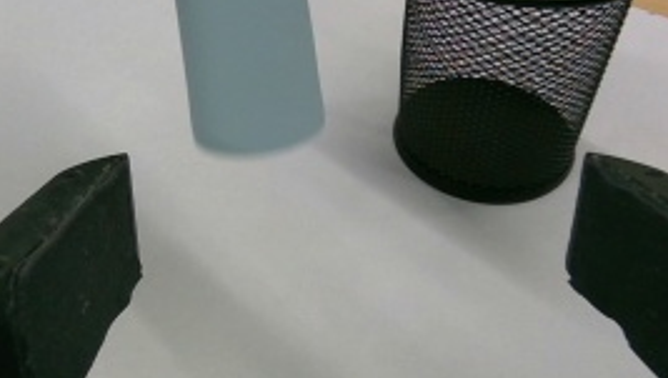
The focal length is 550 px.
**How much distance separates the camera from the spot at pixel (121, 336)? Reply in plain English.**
The estimated depth of the spot at pixel (121, 336) from the camera is 19.5 cm.

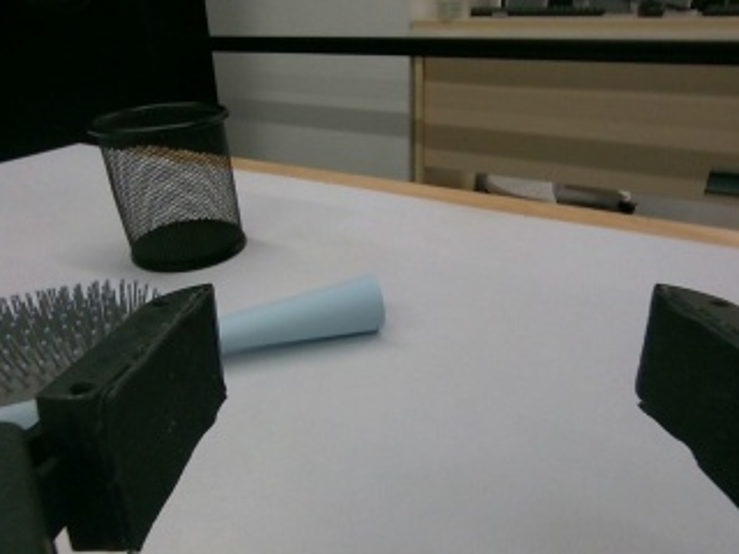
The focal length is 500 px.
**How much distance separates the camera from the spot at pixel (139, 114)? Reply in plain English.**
The estimated depth of the spot at pixel (139, 114) from the camera is 36.4 cm.

